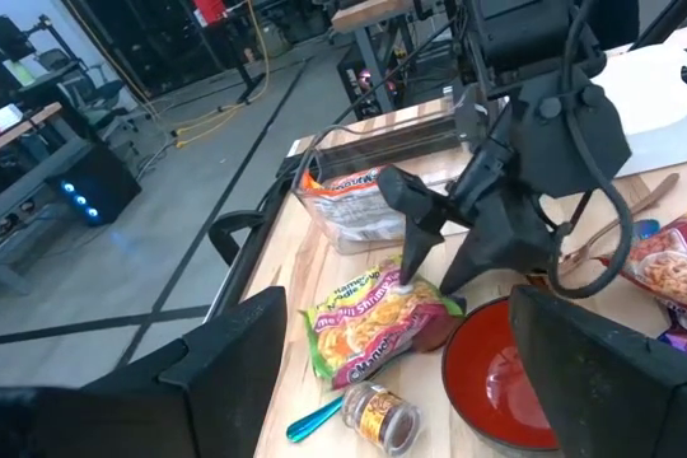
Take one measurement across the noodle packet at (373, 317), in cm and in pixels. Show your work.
Physical size ≈ 13.1 cm
Endpoints: (312, 358), (428, 282)
Size in the image = √((428 − 312)² + (358 − 282)²) = 139 px
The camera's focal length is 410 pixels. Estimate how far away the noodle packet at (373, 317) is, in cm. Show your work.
Distance from the camera = focal length × physical size / size in the image = 410 × 13.1 / 139 = 38.6 cm
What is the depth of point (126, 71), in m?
4.799
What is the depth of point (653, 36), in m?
0.505
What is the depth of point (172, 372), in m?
0.061
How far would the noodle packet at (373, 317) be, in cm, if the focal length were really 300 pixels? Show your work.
Distance from the camera = focal length × physical size / size in the image = 300 × 13.1 / 139 = 28.3 cm
